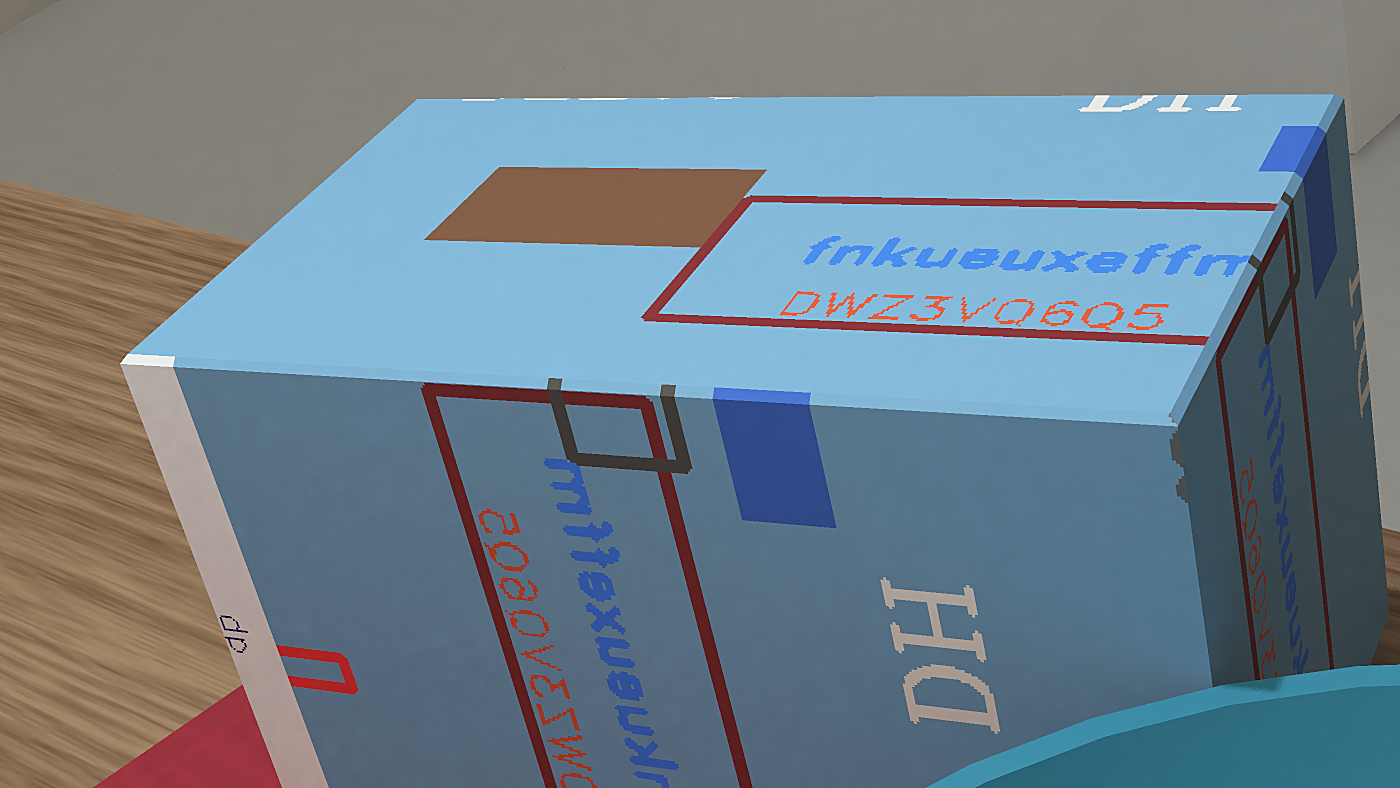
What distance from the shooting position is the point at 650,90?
269.5cm

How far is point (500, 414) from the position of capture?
0.243 meters

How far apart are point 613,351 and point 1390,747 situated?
8.2cm

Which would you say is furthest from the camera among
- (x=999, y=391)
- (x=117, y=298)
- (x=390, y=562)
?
(x=117, y=298)

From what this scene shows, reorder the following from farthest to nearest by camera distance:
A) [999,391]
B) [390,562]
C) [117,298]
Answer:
1. [117,298]
2. [390,562]
3. [999,391]

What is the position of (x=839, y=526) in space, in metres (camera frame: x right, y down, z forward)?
(0.013, 0.013, 0.232)

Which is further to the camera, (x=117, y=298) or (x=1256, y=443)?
(x=117, y=298)

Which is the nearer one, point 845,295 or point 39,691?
point 845,295

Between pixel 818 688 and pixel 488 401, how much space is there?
4.4 centimetres

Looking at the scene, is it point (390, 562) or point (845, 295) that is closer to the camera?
point (845, 295)

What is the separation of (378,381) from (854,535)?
0.171 feet

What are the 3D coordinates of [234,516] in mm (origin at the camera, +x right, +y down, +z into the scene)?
(-51, 14, 270)

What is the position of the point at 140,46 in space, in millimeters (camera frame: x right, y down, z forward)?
(-728, -452, 3184)

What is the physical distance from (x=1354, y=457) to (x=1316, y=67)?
2002mm

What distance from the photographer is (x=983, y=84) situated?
8.271 feet

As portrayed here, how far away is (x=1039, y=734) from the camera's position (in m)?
0.236

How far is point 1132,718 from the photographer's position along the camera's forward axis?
8.72 inches

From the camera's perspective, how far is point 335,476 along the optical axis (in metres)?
0.259

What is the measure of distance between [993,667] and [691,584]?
32 millimetres

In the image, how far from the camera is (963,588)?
230 millimetres

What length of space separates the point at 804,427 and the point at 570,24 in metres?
2.735

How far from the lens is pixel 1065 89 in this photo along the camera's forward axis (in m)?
2.468

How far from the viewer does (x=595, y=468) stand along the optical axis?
242 mm
